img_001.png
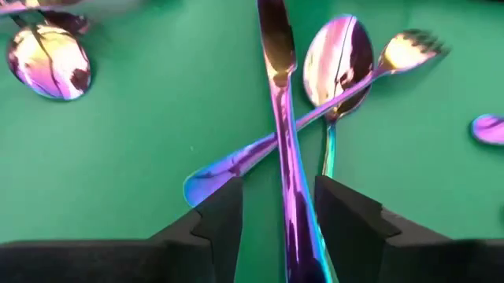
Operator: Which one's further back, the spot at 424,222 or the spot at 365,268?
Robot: spot at 424,222
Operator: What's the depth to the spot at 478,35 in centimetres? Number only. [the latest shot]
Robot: 18.0
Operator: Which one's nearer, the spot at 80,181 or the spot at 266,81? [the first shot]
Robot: spot at 80,181
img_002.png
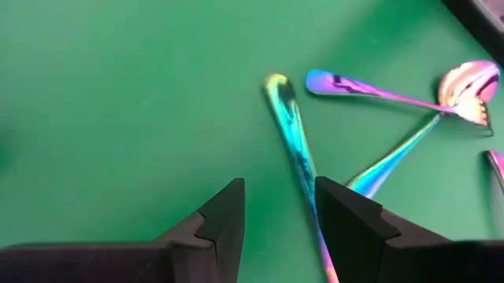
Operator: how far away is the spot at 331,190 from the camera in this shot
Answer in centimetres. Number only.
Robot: 8.9
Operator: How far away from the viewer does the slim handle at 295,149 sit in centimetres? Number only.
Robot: 15.6
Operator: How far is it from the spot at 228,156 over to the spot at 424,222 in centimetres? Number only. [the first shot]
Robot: 10.1
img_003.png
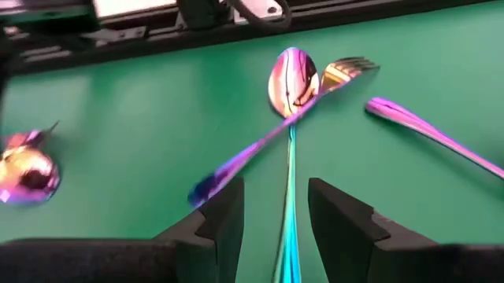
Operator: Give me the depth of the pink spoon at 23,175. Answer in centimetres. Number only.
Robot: 20.2
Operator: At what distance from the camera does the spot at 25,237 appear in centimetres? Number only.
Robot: 18.1
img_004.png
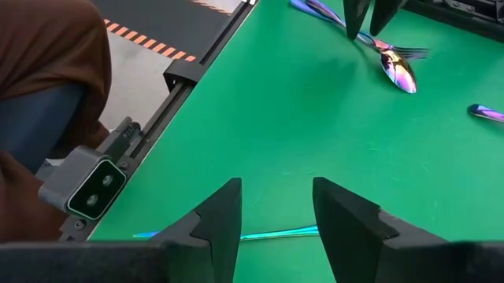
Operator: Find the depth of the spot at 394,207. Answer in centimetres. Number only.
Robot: 24.1
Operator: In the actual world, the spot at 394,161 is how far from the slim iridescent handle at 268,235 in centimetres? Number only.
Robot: 15.4
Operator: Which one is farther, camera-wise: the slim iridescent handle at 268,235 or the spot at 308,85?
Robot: spot at 308,85
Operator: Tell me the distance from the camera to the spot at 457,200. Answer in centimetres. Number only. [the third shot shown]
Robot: 15.4
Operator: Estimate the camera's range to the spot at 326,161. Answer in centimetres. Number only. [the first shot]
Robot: 13.6
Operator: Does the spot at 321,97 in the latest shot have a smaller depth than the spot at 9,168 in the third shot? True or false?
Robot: False
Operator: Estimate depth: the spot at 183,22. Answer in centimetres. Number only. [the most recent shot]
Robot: 164.1
